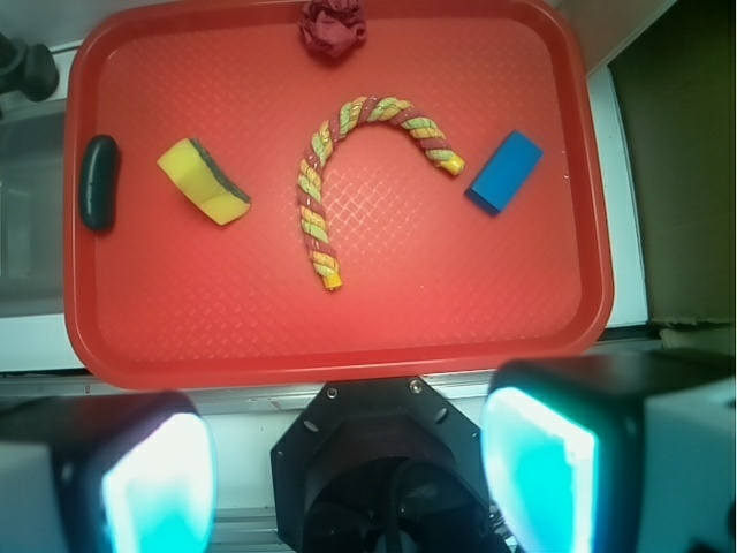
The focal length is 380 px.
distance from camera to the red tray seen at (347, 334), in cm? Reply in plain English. About 28.0 centimetres from the camera.
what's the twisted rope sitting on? a red tray
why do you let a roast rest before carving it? Resting lets the juices settle back into the meat so fewer run out when you cut it.
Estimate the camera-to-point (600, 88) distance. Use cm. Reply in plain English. Close to 29.6 centimetres.
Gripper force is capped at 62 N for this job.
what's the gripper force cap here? The gripper force is capped at 62 N.
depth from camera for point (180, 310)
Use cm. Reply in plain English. Around 28.1 centimetres.
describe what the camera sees A red tray holds a twisted multicolored rope, a yellow sponge, a blue block, a dark rounded object and a crumpled dark red item, with the gripper's two fingers at the bottom of the view.
